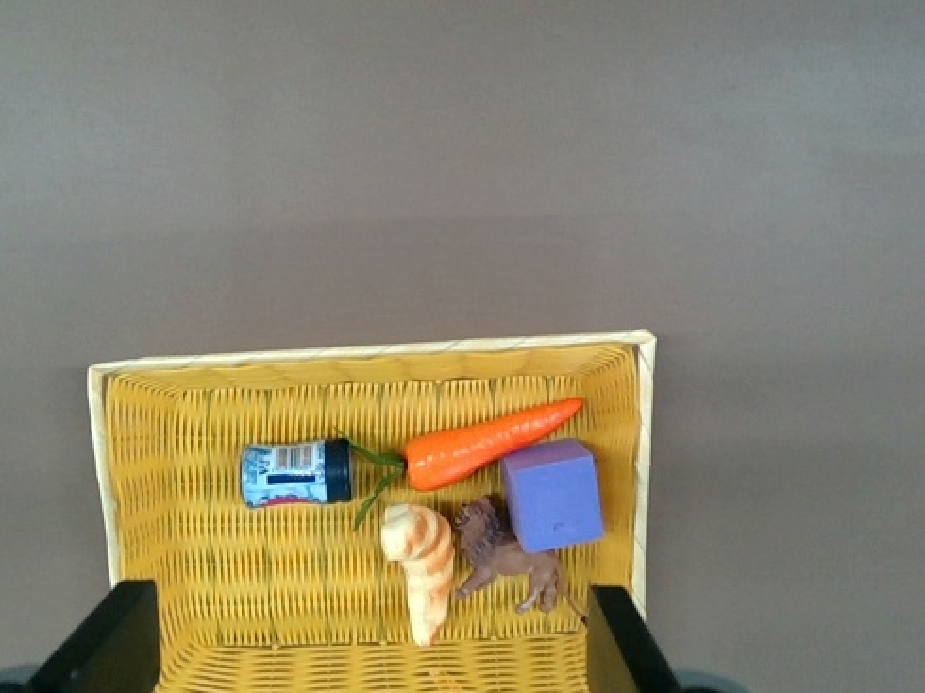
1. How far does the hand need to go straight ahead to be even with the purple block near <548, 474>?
13.5 inches from the fingertips.
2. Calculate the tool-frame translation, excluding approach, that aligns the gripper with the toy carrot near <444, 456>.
You'd move 1.0 inches to the right and 2.9 inches down.
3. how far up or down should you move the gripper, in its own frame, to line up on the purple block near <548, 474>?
It's 3.1 inches down.
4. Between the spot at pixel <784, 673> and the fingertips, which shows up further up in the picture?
In the picture, the fingertips appear further up.
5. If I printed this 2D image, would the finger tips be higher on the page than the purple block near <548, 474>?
No.
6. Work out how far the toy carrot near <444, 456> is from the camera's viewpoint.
Maybe 21.2 inches.
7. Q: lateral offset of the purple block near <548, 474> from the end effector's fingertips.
Should be 3.8 inches to the right.
